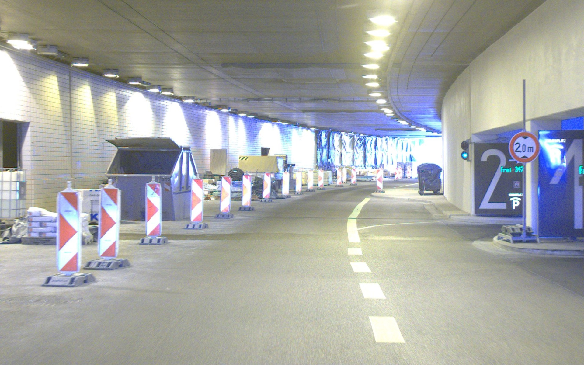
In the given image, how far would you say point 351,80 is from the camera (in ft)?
119

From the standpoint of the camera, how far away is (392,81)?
3611 centimetres

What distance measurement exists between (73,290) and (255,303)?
8.20 feet

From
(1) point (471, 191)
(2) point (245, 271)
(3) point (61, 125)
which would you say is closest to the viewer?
(2) point (245, 271)

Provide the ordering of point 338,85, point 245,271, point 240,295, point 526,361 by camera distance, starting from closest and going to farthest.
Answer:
point 526,361 < point 240,295 < point 245,271 < point 338,85

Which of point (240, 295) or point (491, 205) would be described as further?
point (491, 205)

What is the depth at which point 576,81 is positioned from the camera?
54.9 feet

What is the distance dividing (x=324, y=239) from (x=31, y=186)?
6260 millimetres

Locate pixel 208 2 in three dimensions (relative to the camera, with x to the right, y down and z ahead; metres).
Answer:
(-1.47, -3.14, 18.75)

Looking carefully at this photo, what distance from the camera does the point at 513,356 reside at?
336 inches

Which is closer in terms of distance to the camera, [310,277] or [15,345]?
[15,345]

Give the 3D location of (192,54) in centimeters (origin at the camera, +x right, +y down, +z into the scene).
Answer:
(-263, -332, 2817)

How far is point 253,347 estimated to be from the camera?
8.74 metres

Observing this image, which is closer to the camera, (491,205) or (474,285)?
(474,285)

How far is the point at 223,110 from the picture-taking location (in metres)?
54.4

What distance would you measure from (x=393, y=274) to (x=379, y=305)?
3.48 m

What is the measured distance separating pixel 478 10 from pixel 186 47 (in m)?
9.24

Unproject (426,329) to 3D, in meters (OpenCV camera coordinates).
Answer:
(1.30, 1.42, 9.88)

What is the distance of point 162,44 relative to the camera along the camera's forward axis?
2557 centimetres

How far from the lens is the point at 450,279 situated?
1440cm

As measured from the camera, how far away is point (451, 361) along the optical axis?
832cm

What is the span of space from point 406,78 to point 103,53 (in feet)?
36.7

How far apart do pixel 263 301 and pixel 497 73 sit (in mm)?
15760
